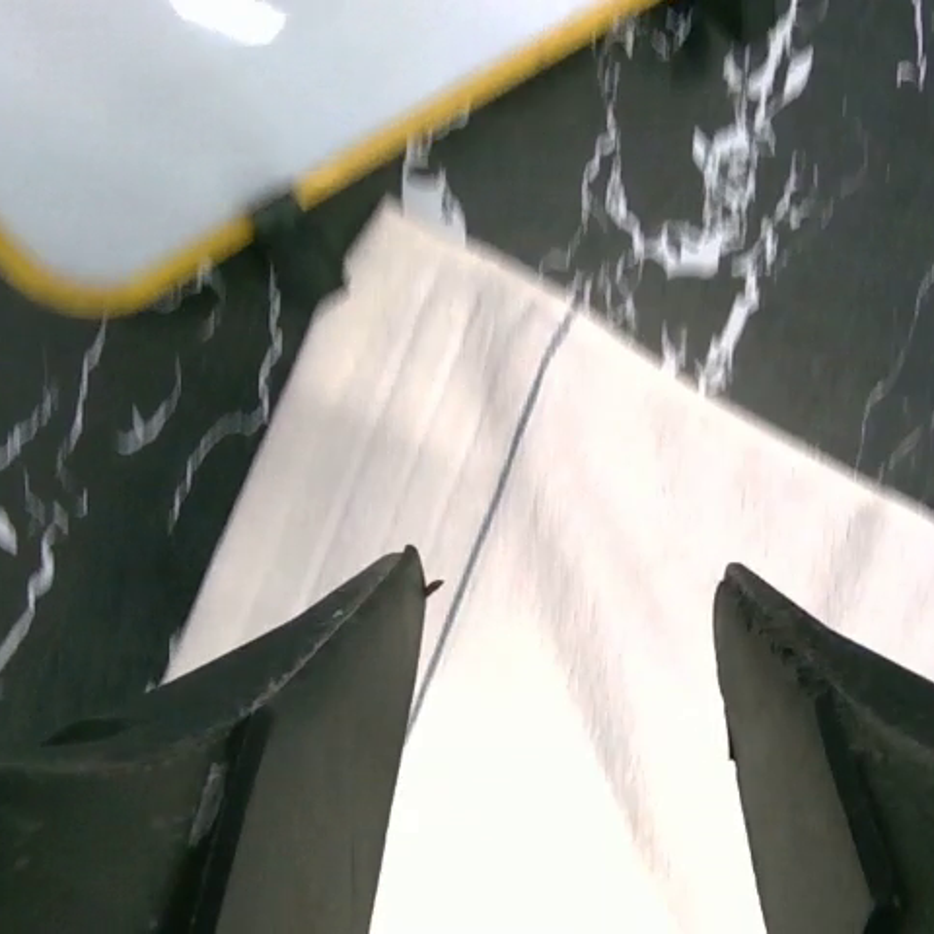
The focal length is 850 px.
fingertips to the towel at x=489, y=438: 12 cm
